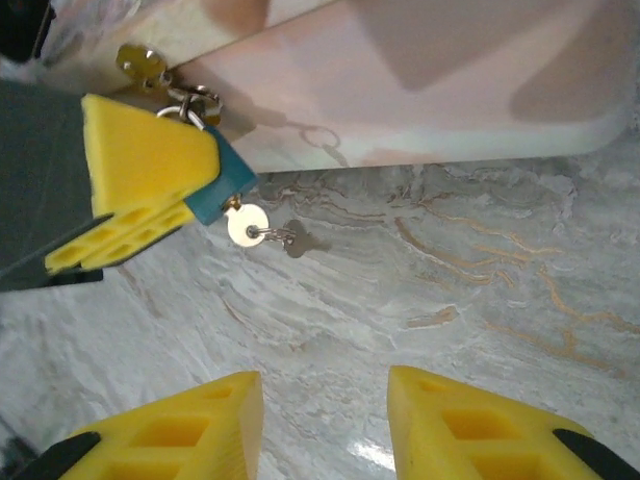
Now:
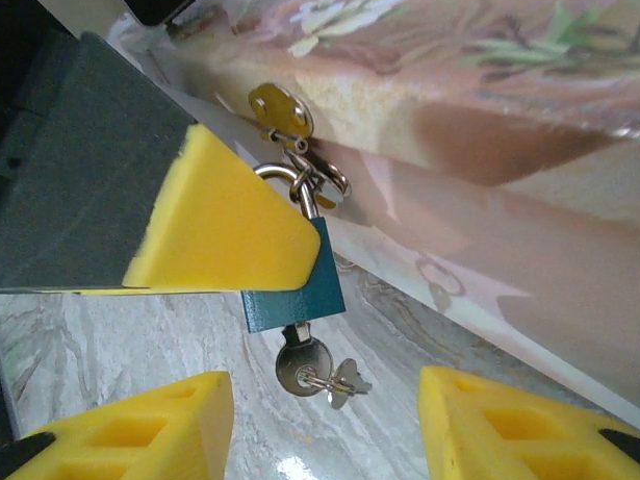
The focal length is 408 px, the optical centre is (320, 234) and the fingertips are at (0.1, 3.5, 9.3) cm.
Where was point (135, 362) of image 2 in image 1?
[151, 377]
